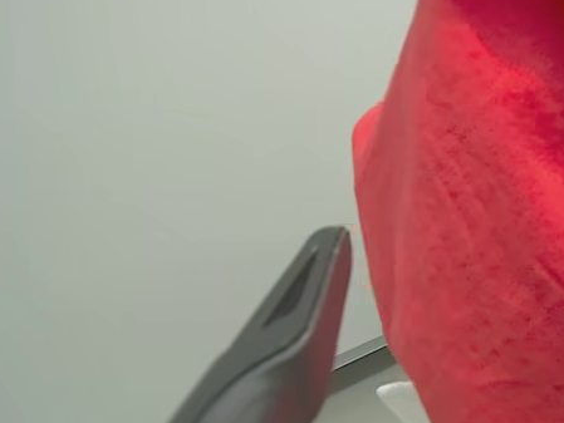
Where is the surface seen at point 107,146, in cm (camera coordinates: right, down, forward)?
(-14.2, -5.5, 57.6)

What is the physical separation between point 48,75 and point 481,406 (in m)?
0.482

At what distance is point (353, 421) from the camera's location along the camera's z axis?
78.1 cm

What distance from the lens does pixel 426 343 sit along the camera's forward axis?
0.486 ft

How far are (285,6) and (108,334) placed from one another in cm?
35.7

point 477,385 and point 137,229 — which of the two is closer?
point 477,385

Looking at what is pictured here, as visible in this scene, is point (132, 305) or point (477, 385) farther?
point (132, 305)

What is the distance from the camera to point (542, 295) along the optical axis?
123mm

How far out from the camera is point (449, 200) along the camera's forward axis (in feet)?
0.465

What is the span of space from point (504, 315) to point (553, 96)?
0.167 feet

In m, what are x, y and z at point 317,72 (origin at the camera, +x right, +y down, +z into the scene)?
(0.036, -0.139, 0.625)

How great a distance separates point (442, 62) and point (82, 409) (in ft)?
2.045

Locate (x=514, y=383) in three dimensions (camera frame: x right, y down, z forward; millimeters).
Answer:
(51, 39, 128)

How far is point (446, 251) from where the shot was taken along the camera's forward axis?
142 millimetres

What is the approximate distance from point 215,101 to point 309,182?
136mm

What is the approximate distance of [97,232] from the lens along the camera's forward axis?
605mm

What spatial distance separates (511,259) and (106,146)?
19.39 inches

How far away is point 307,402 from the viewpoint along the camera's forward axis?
8.7 cm

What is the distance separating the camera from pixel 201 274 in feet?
2.189

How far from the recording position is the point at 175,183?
61.4 centimetres
